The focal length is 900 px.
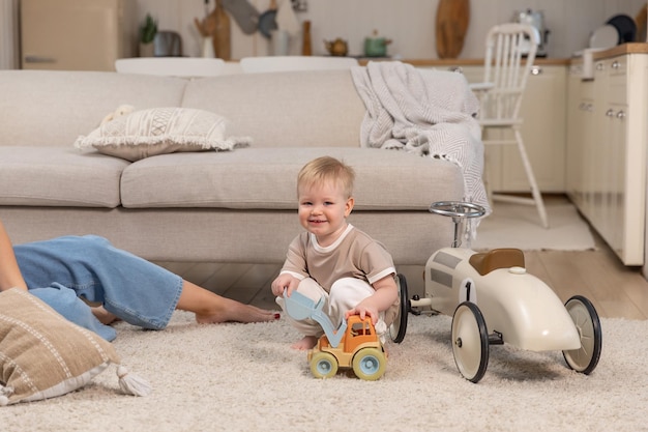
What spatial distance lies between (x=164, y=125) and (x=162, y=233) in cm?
41

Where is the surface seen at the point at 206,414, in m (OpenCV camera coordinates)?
(-0.22, 0.38, 1.71)

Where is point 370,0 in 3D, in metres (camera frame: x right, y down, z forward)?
(0.34, -1.59, 6.67)

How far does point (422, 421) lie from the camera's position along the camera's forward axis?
1682 millimetres

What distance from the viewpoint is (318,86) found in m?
3.51

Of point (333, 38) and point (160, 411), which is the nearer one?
point (160, 411)

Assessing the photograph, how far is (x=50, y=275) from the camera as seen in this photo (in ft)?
7.00

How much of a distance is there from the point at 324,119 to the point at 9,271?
5.48ft

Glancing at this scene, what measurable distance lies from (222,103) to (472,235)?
120cm

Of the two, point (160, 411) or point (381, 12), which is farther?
point (381, 12)

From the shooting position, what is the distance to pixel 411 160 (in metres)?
2.71

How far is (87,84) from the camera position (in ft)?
11.8

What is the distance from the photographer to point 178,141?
2.93 metres

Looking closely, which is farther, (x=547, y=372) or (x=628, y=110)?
(x=628, y=110)

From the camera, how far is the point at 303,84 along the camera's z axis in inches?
139

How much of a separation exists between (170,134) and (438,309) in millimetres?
1132

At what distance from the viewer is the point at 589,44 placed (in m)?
6.24

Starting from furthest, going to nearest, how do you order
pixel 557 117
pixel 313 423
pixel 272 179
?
pixel 557 117
pixel 272 179
pixel 313 423

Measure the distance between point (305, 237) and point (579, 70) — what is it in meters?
3.39

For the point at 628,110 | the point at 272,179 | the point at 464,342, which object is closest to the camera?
the point at 464,342

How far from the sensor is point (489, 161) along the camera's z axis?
520cm

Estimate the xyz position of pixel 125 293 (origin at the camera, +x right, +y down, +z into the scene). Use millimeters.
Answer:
(-488, 191, 2219)

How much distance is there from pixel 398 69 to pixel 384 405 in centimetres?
199
